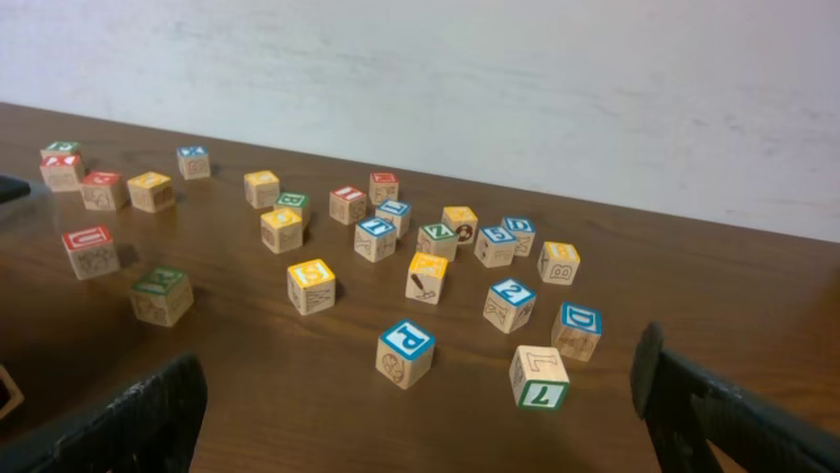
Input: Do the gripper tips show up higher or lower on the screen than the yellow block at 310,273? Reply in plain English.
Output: The gripper tips are lower in the image.
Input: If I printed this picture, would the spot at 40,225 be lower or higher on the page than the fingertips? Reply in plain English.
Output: In the picture, the spot at 40,225 appears higher than the fingertips.
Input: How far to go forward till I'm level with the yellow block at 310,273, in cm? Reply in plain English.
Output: I'd say 22.9 cm.
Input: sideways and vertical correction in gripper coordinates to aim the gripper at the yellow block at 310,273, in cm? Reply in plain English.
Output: Shift 8.7 cm left and 10.1 cm down.
